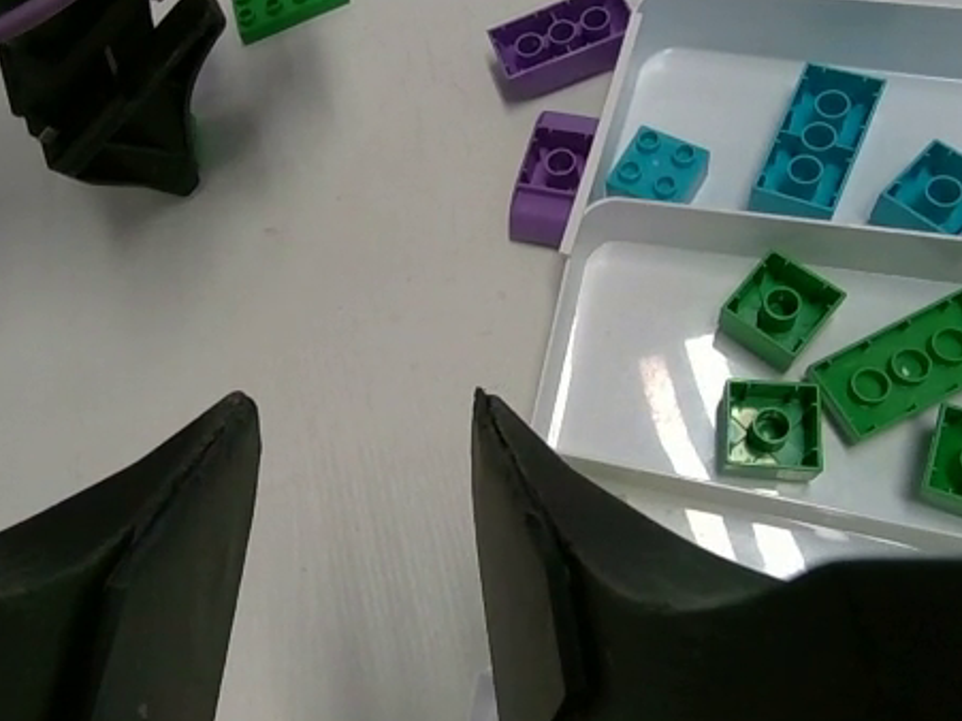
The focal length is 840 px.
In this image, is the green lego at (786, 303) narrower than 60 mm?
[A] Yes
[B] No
[A] Yes
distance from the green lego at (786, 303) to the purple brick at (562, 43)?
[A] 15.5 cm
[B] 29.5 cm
[A] 15.5 cm
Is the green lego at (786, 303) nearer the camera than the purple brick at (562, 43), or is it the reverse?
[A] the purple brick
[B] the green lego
[B] the green lego
